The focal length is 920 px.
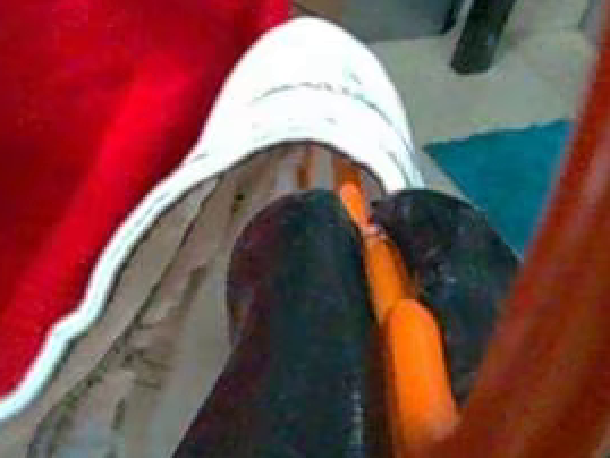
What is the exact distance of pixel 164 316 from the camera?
0.142 m

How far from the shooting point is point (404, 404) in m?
0.063

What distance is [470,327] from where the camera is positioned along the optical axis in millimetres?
67

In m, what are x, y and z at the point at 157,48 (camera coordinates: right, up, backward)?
(-0.048, 0.059, -0.296)

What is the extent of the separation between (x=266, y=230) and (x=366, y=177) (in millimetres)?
37

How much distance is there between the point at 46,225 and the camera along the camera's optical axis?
333mm

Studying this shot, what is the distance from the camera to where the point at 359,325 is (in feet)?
0.228

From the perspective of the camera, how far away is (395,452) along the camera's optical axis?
0.063 meters

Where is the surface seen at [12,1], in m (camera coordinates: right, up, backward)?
(-0.091, 0.071, -0.281)

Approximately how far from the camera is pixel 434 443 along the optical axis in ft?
0.202

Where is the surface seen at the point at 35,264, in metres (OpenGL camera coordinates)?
(-0.100, -0.013, -0.339)

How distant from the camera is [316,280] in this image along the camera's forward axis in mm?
74

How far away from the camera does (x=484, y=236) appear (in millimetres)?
80

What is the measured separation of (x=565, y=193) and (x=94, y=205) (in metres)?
0.280
